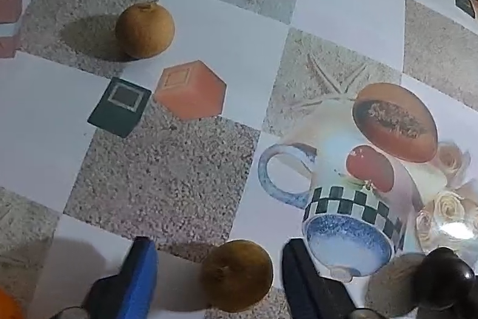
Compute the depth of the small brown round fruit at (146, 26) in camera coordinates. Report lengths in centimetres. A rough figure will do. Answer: 15 cm
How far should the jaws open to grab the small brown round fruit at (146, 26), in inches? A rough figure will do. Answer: 1 in
